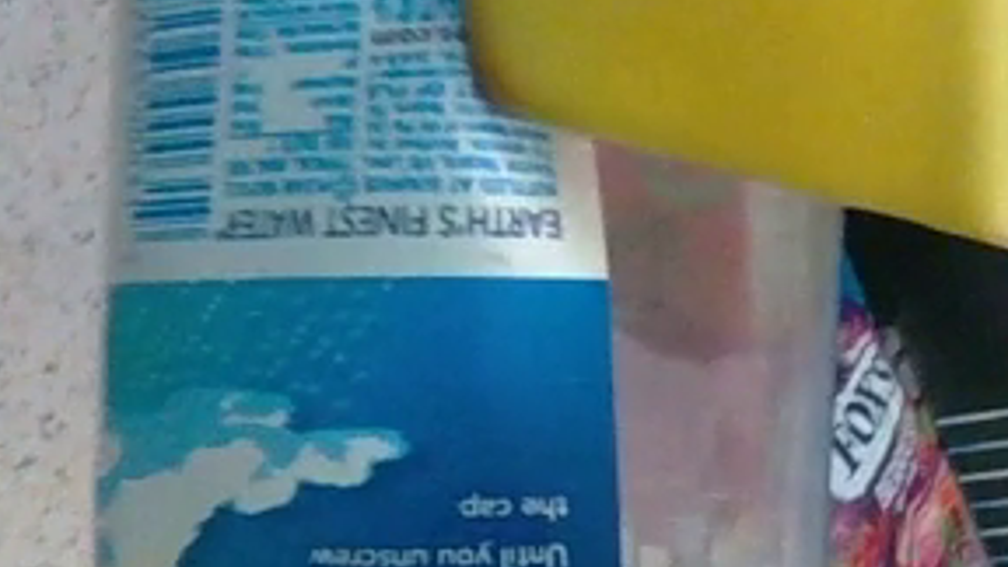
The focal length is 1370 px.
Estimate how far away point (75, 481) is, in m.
0.31
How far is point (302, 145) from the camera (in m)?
0.09
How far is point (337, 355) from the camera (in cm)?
9.0
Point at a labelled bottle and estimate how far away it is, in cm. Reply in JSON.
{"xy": [463, 481], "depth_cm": 8.9}
